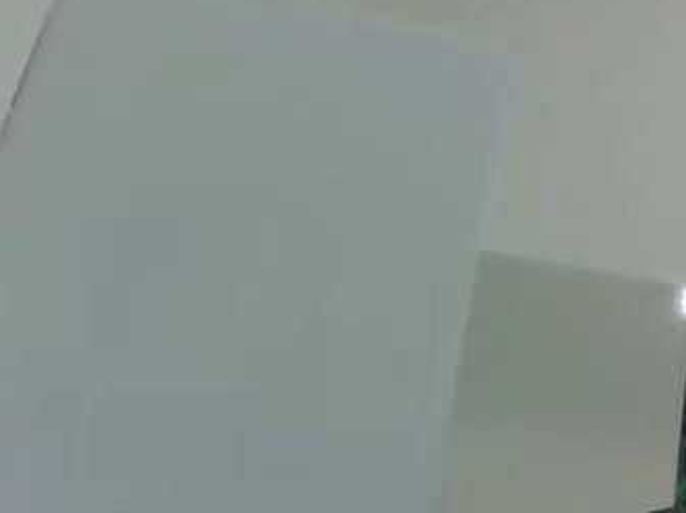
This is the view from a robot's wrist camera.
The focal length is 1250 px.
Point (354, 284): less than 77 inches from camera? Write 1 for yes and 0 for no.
1
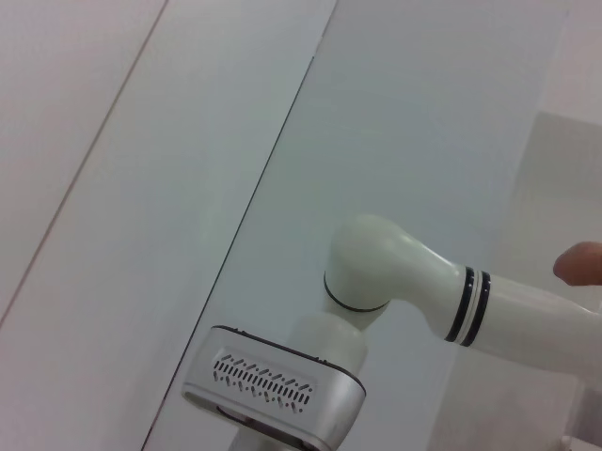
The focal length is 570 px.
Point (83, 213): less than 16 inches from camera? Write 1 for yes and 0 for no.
0
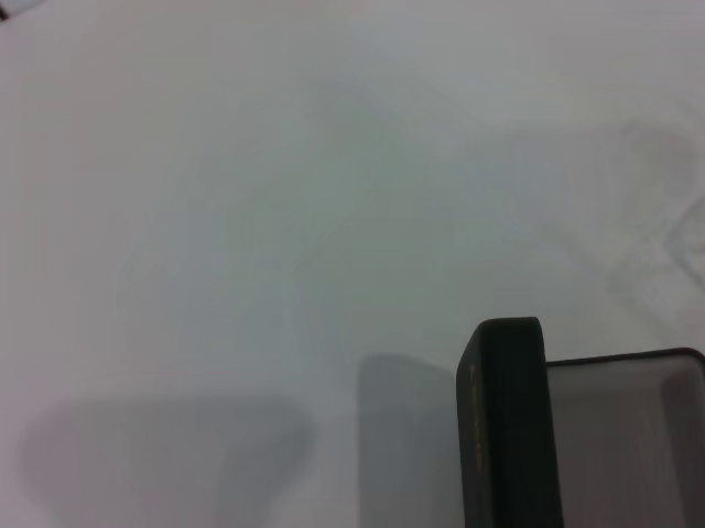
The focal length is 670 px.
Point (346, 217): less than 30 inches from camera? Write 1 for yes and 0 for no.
1
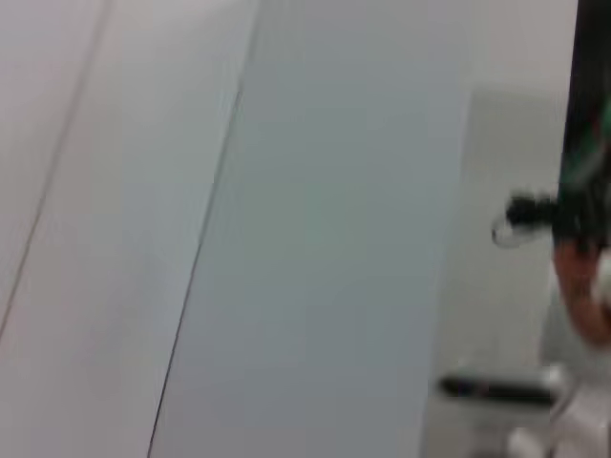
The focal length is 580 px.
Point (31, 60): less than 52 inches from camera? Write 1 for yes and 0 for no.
1
